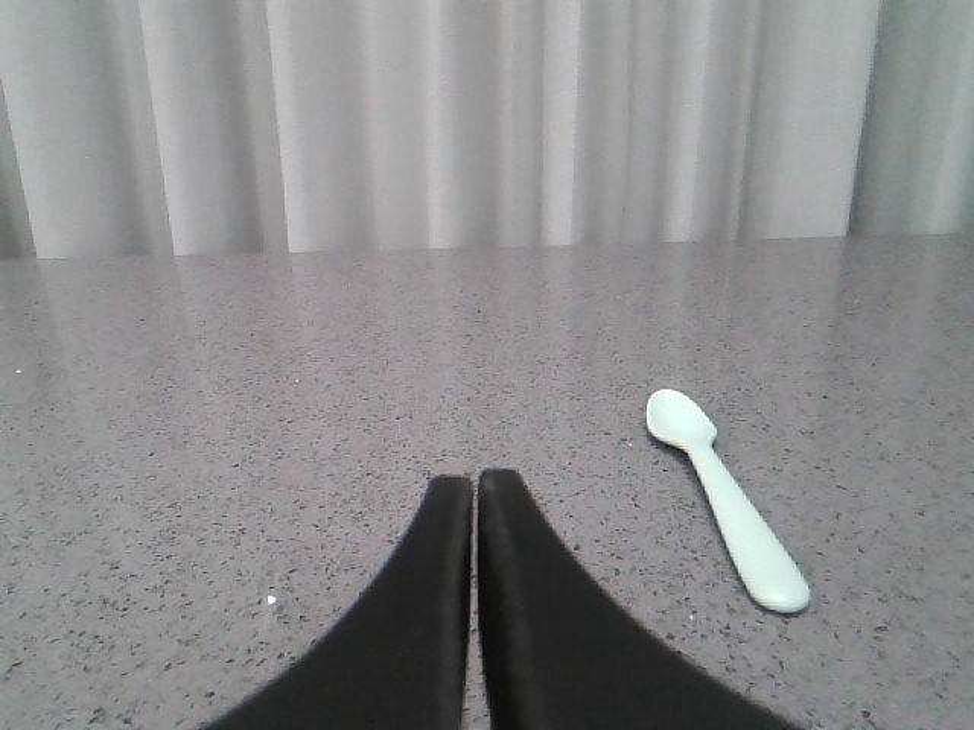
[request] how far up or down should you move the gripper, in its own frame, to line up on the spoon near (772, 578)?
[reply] 0.113 m down
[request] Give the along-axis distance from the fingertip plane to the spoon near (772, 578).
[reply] 0.120 m
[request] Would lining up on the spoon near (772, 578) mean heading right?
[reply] yes
